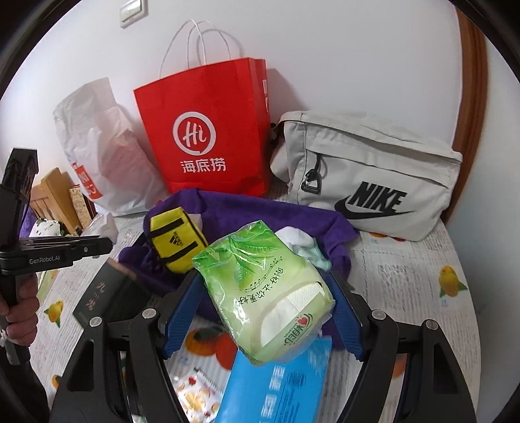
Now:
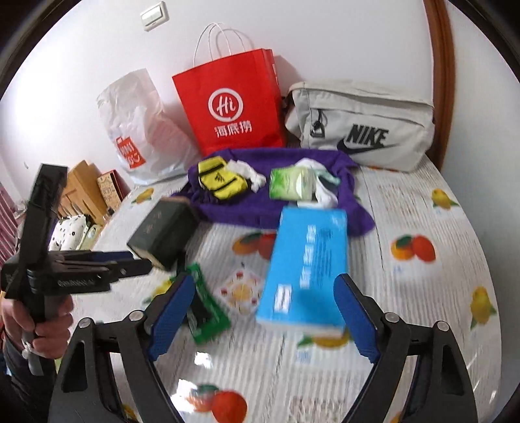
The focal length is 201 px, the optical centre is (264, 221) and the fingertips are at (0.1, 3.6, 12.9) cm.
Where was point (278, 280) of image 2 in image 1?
out of view
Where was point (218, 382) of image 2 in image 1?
out of view
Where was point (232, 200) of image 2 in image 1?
[188, 277]
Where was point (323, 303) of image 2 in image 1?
out of view
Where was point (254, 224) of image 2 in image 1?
[213, 318]
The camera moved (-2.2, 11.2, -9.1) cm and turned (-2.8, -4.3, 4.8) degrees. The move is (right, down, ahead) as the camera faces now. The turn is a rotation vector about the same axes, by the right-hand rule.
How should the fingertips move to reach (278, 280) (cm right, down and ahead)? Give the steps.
Same point in image 1: out of view, so can't triangulate
Depth ≈ 20.2 cm
Right of the camera ≈ 1.4 cm
Down from the camera ≈ 6.1 cm
From the fingertips = (right, down, depth) − fingertips = (1.4, 6.1, 20.2) − (0.1, 3.6, 12.9) = (1.3, 2.5, 7.3) cm
Between the fingers? no
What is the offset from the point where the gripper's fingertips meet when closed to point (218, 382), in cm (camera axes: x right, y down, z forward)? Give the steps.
Same point in image 1: out of view, so can't triangulate
Depth ≈ 17.6 cm
Right of the camera ≈ -5.4 cm
Down from the camera ≈ 18.9 cm
From the fingertips = (right, down, depth) − fingertips = (-5.4, 18.9, 17.6) − (0.1, 3.6, 12.9) = (-5.5, 15.3, 4.7) cm
Between the fingers? no
